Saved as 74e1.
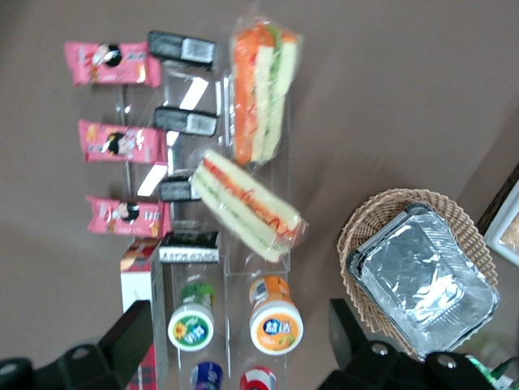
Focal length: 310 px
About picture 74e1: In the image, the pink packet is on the left.
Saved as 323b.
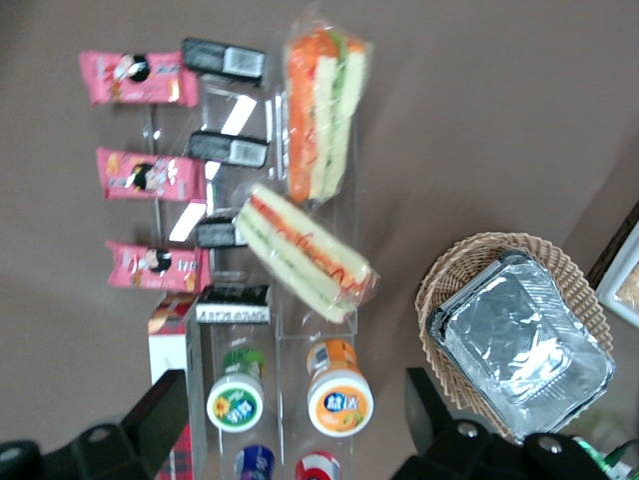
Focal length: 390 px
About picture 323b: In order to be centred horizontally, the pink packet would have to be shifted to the right.
